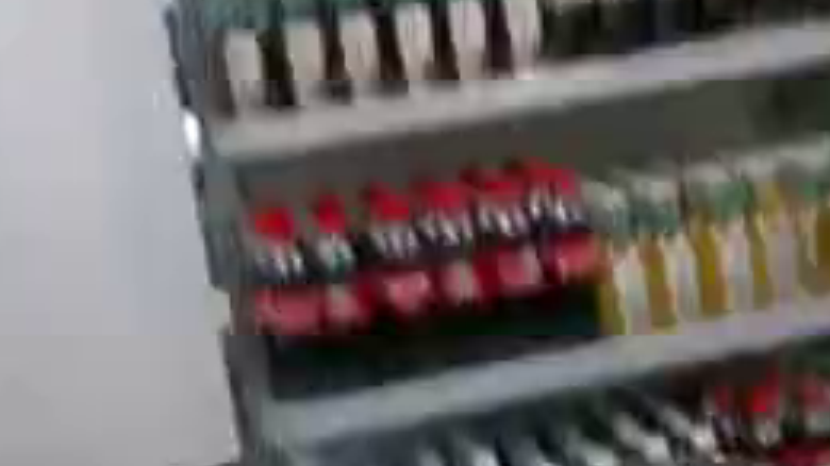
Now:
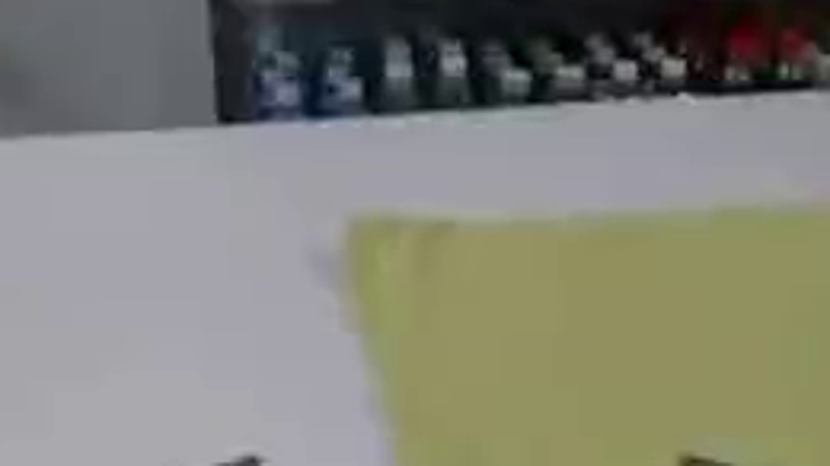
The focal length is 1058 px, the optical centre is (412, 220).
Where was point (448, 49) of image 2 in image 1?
[480, 454]
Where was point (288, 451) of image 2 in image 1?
out of view
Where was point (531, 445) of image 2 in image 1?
out of view
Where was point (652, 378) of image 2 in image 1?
out of view
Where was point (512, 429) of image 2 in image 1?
out of view
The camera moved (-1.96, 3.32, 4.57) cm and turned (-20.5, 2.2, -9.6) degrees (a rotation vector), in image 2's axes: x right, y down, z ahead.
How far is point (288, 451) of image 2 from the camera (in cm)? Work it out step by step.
In image 1: out of view, so can't triangulate
Estimated depth ≈ 31.4 cm
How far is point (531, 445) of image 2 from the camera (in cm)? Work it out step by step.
In image 1: out of view, so can't triangulate
Estimated depth ≈ 31.5 cm
